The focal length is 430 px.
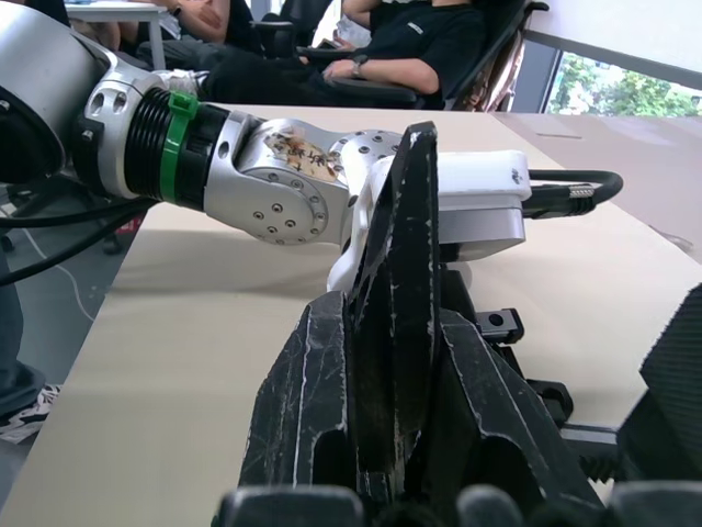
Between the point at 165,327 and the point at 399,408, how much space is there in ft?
0.582

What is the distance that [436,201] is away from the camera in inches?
2.83

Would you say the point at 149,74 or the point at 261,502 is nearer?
the point at 261,502

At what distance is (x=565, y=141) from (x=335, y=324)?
0.514 m

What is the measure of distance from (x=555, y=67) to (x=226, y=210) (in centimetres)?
131.8

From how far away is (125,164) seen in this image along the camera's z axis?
0.669ft

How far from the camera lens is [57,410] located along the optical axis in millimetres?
173

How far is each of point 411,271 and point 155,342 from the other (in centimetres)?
17.7

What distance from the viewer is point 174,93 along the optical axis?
0.204m

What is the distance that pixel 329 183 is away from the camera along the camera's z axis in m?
0.206

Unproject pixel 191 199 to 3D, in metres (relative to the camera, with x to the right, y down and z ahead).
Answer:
(-0.081, -0.031, 0.215)

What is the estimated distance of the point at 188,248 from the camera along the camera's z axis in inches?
10.69

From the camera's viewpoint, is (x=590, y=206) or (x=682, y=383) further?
(x=590, y=206)

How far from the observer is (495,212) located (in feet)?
0.382

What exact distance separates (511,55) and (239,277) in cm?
135.8

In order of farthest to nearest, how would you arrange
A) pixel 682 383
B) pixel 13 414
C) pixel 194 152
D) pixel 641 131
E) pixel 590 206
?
pixel 13 414 → pixel 641 131 → pixel 194 152 → pixel 590 206 → pixel 682 383

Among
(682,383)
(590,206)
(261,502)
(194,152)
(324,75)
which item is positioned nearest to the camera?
(261,502)

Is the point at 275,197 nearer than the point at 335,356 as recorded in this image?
No

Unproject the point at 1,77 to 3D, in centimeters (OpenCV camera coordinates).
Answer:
(-14.0, -7.4, 16.9)

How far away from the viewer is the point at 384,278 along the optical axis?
0.071 m

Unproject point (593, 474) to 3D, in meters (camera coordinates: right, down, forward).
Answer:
(0.057, 0.051, 0.101)

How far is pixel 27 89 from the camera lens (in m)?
0.176

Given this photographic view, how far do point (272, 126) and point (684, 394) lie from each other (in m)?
0.195
